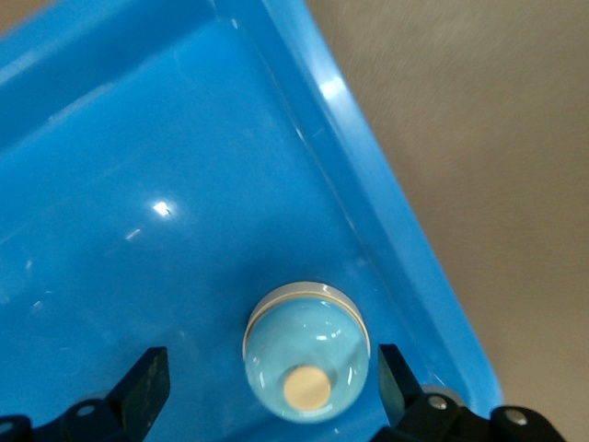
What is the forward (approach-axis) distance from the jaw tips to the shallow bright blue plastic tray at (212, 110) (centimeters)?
1.7 centimeters
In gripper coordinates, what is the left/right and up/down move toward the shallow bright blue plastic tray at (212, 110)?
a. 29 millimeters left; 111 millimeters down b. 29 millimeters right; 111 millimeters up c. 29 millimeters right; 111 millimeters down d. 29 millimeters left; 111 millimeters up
d
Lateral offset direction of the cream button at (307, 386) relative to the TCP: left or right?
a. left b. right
b
